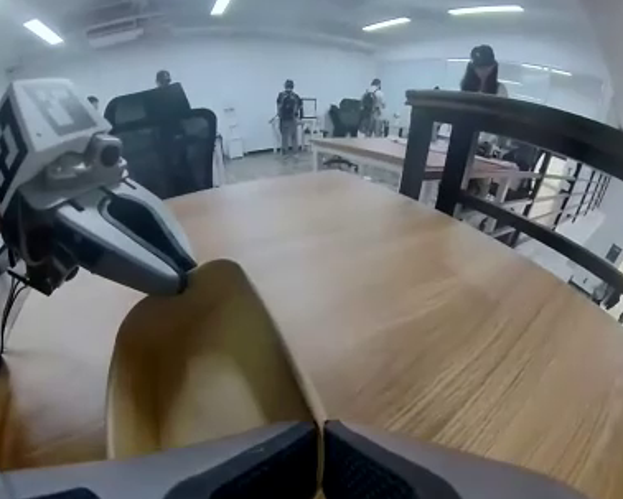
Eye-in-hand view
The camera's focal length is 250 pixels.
What's the range from the camera to the surface at [315, 106]? [metres]
around 5.80 m

Which is nearer in depth, the container at [195, 376] or the surface at [501, 373]?
the container at [195, 376]

What's the depth of the surface at [417, 76] in this frame? [metres]
around 4.82 m

Which sits further from the lens, the surface at [114, 208] or the surface at [363, 125]?
the surface at [363, 125]

What's the range from the camera to the surface at [254, 155]? [metres]
around 5.85 m

Give the depth of the surface at [239, 140] relative to the camera. [metres]
around 5.51 m

What's the 3D distance the surface at [417, 76] to the container at [195, 376]? [metres]
around 6.53 m

